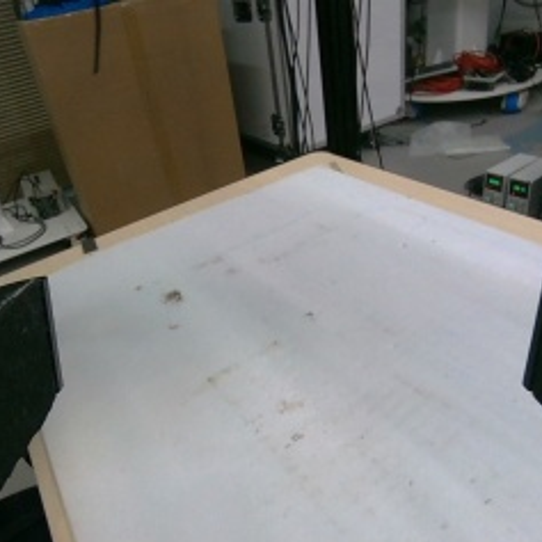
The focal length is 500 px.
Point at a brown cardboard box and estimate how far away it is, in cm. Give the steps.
Position in the image: (145, 126)
Endpoints: (53, 129), (230, 93)
Size in the image = √((230 - 53)² + (129 - 93)²) = 181 px
Physical size ≈ 80.7 cm
Distance = focal length · physical size / size in the image = 500 · 80.7 / 181 = 222.9 cm
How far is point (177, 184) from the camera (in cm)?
234.7
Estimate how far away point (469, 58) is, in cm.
322.9
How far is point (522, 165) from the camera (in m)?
1.981
